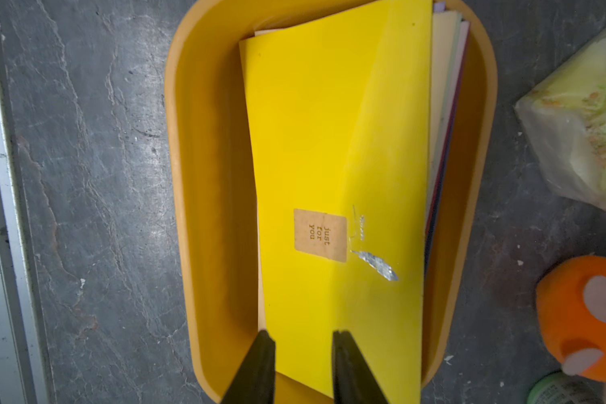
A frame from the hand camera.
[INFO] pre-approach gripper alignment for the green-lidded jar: Right 0.248m; down 0.208m.
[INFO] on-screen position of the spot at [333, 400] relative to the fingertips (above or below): Below.
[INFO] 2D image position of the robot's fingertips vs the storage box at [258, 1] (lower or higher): Lower.
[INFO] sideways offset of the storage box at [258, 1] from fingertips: Left 0.026m.
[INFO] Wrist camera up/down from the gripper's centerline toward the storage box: Up.
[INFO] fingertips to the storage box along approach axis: 0.094m.
